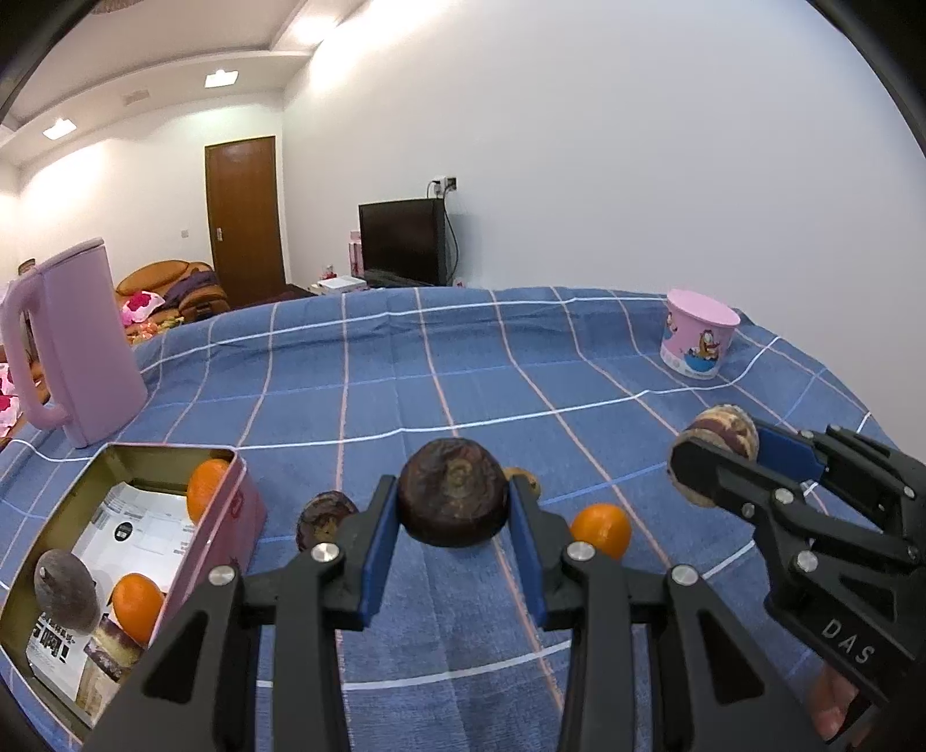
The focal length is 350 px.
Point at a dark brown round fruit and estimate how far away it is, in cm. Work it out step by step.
Pixel: (451, 484)
Endpoints: (398, 493), (507, 493)
Span in pixels = 507 − 398 = 109 px
True span ≈ 3.5 cm
Distance from the camera = focal length × true span / span in pixels = 350 × 3.5 / 109 = 11.2 cm
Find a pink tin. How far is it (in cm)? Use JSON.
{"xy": [699, 330], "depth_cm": 32.7}
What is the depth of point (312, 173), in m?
2.655
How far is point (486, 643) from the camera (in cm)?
13.2
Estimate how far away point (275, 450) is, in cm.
25.1
